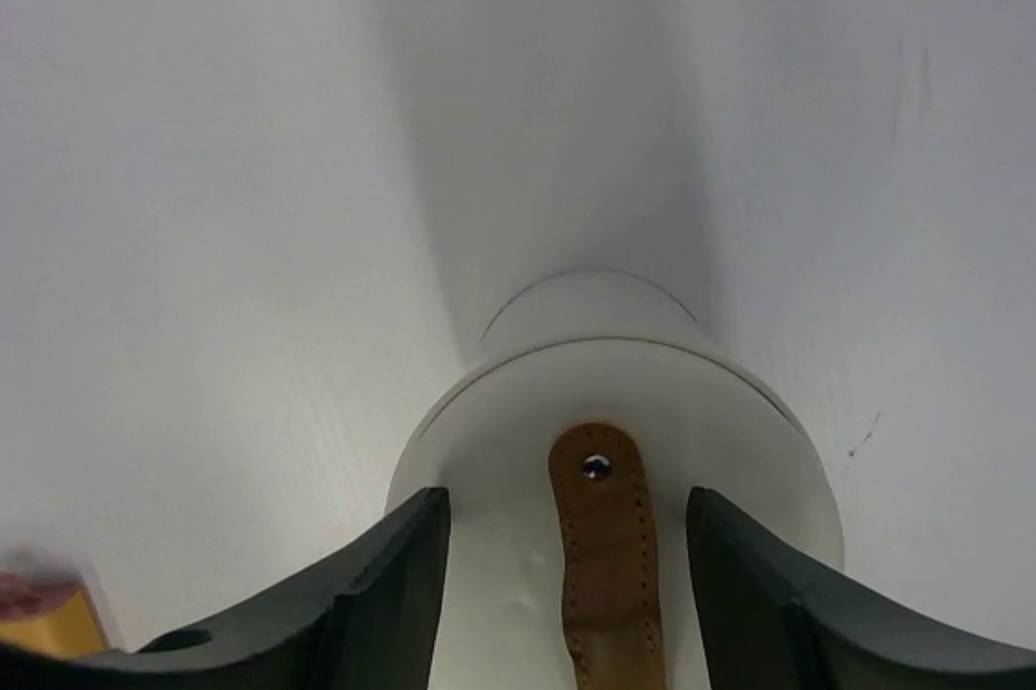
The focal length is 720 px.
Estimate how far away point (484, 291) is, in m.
0.300
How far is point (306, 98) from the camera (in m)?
0.278
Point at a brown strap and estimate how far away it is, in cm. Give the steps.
Location: (597, 471)
Edges: (564, 597), (658, 589)
Apparent size = √((658 − 564)² + (597 − 589)²) = 94 px
Actual size ≈ 1.9 cm
Depth = focal length × actual size ÷ apparent size = 720 × 1.9 ÷ 94 = 14.6 cm
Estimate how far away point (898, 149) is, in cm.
28.2
